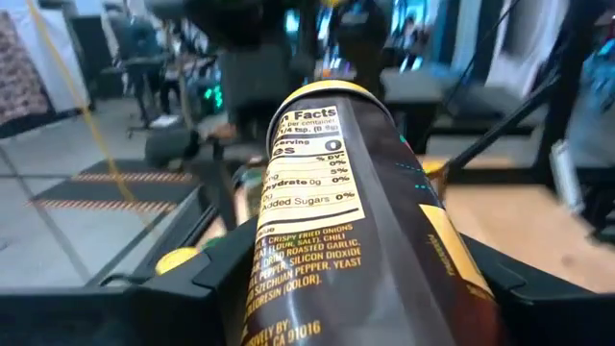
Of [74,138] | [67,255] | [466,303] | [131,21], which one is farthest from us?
[74,138]

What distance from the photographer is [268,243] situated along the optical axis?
0.07 m

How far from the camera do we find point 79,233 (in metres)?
2.15

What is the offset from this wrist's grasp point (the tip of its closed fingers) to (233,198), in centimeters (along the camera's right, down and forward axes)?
(-7.0, -0.2, 13.6)

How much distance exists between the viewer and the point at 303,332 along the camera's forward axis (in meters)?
0.06

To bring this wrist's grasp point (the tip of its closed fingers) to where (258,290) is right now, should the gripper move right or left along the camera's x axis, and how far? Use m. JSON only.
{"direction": "left", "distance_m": 0.021}

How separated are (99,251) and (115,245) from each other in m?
0.09

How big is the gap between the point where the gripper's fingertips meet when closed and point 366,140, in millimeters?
35

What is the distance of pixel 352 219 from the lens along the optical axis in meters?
0.07

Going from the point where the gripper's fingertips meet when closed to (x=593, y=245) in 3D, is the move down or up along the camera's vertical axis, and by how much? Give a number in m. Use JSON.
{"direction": "down", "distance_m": 0.097}

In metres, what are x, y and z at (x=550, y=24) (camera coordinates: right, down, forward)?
(2.581, -1.633, 3.312)

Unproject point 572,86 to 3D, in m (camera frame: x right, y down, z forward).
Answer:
(0.518, -0.177, 0.609)

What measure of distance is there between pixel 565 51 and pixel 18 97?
6.24 meters

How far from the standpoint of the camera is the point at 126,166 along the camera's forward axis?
3193 millimetres

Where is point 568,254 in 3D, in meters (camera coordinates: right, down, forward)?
(0.421, 0.127, 0.502)

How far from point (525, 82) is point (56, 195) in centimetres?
507.0

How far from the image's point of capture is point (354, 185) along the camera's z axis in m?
0.08

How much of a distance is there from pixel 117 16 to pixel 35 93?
2216mm

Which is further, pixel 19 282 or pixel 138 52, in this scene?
pixel 138 52

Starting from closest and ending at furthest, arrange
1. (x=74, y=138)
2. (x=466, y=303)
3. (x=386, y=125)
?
(x=466, y=303) < (x=386, y=125) < (x=74, y=138)

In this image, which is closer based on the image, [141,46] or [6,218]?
[6,218]

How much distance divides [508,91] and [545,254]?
922 mm

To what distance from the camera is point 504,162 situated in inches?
31.69

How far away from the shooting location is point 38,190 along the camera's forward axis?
2.81 metres

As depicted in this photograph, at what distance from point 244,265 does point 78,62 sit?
5.94 metres

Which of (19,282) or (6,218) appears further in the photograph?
(6,218)

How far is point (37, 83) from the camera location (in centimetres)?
474.2
